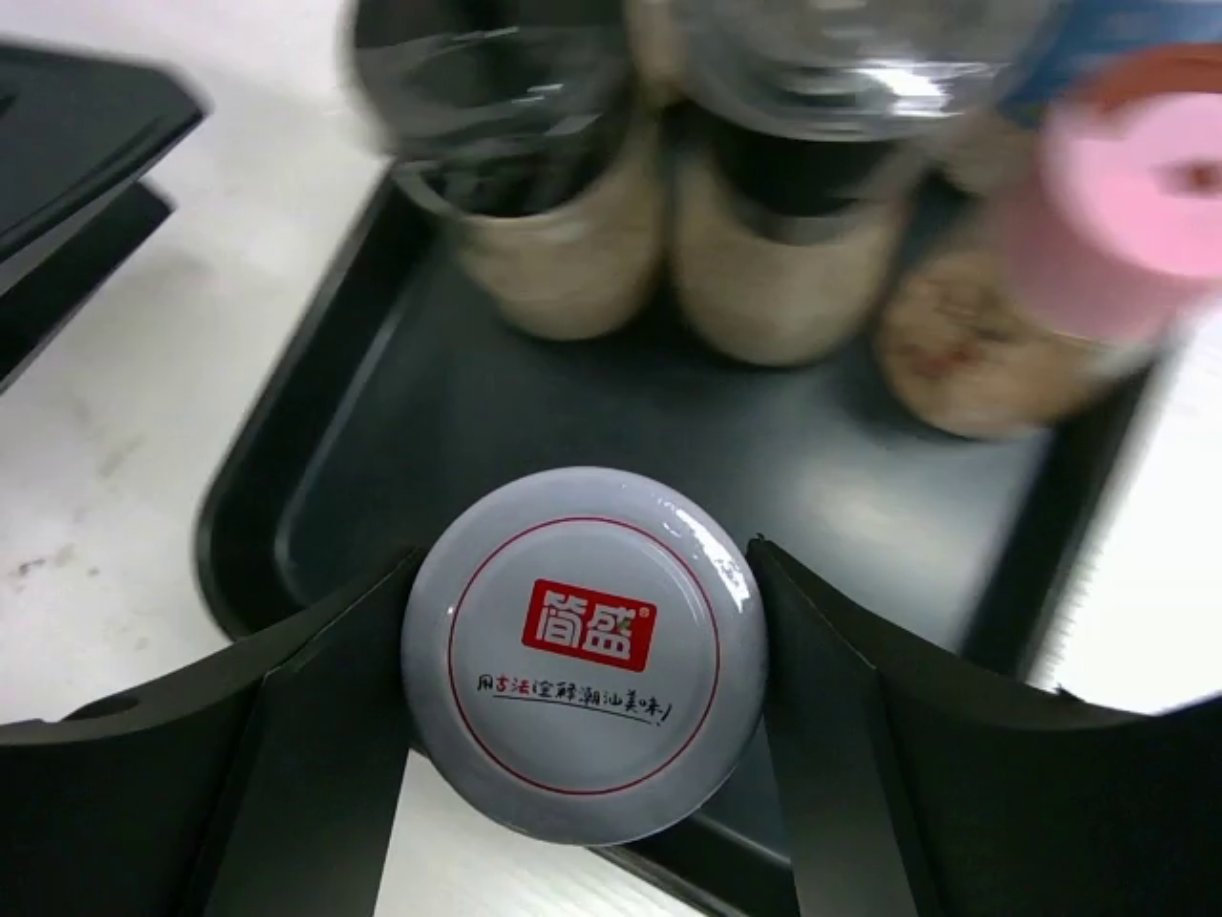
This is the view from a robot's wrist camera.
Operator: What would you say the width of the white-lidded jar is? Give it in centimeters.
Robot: 5.7 centimeters.
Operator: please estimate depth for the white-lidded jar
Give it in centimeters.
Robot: 11.5 centimeters.
